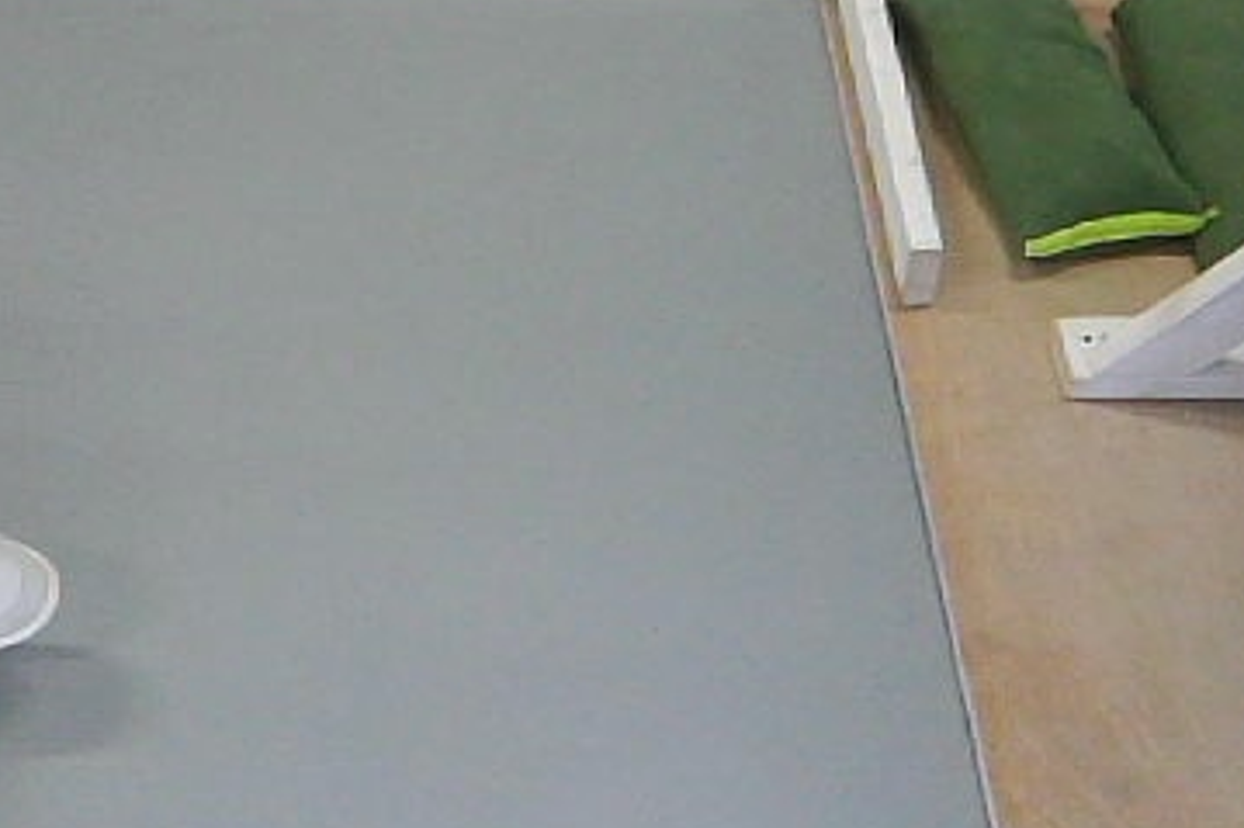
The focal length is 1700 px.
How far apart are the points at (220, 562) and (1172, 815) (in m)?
0.838
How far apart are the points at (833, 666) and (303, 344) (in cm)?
61.6
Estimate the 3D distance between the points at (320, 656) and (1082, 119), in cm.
96.2
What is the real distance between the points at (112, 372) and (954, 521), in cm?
82.6
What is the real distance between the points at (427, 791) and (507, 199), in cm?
70.0
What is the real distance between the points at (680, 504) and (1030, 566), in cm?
31.8
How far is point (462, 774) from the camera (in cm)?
141.2
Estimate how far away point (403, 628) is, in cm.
150.1
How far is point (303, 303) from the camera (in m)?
1.765
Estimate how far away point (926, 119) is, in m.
1.872
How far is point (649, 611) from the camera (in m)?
1.516
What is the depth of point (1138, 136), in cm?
179.4
